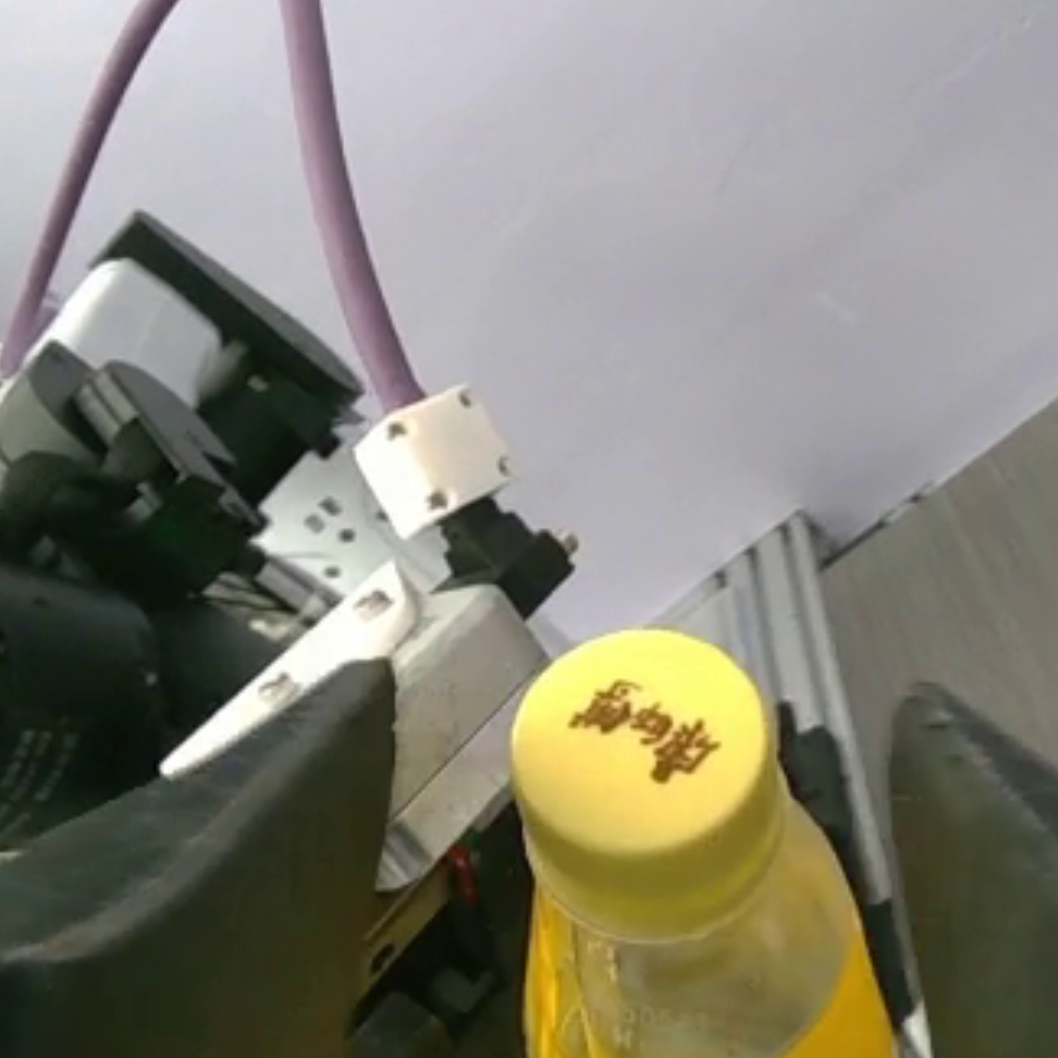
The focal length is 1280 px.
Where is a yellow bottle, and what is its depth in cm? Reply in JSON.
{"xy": [710, 1046], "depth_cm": 15.6}
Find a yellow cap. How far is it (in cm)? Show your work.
Pixel: (644, 765)
Opposite edges: (615, 633), (682, 933)
Size in pixels = √((682 - 615)² + (933 - 633)²) = 307 px
Real size ≈ 3.4 cm
Distance from the camera = focal length · real size / size in pixels = 1280 · 3.4 / 307 = 14.2 cm
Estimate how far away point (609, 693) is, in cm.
14.2
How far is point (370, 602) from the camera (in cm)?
19.5
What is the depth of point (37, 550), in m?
0.273
